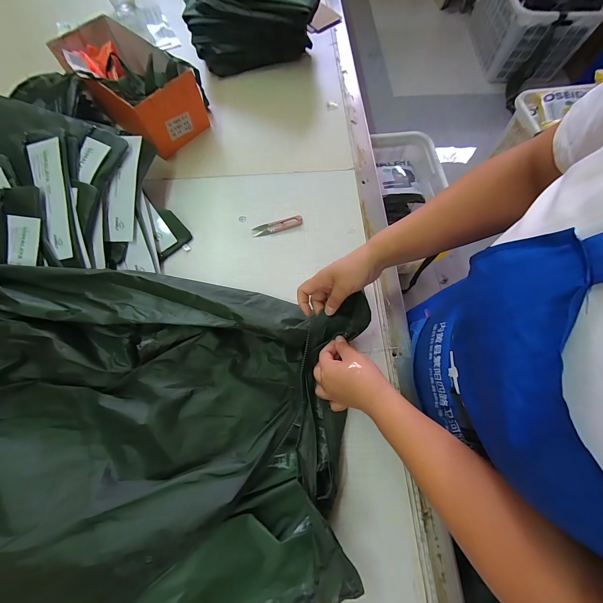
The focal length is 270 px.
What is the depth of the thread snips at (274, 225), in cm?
54.3
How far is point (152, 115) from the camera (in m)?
0.532
